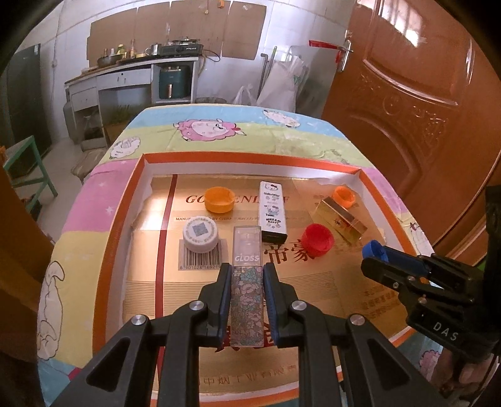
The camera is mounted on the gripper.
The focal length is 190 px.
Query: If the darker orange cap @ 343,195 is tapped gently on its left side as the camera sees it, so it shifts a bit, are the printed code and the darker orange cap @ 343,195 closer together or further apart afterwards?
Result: Further apart.
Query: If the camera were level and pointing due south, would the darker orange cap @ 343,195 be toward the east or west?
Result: West.
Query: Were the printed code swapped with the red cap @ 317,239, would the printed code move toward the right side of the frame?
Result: Yes.
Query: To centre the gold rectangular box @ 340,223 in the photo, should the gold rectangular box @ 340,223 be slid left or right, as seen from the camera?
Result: Left.
